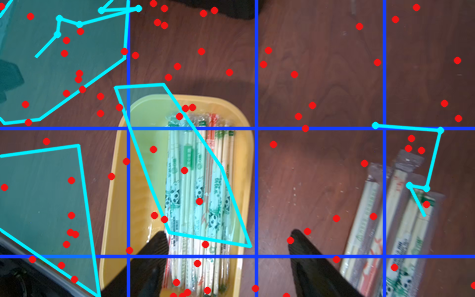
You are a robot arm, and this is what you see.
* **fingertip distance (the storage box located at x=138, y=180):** 18.9 cm
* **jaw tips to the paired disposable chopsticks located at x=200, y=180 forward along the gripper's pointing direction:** 11.4 cm
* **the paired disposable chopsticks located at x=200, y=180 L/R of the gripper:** Left
